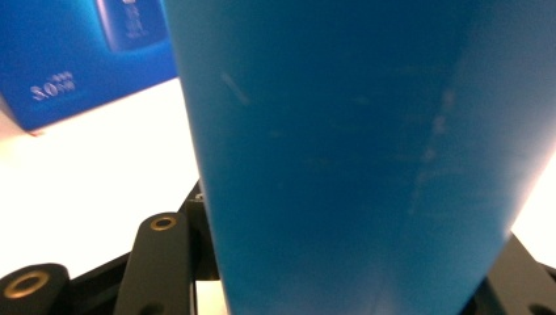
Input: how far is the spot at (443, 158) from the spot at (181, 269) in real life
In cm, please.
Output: 5.8 cm.
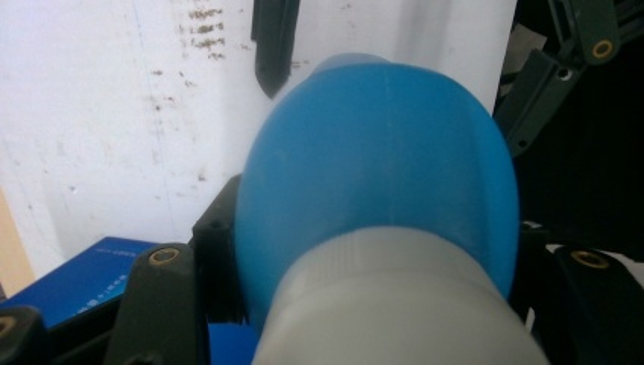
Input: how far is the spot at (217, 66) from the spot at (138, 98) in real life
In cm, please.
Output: 8.6 cm.
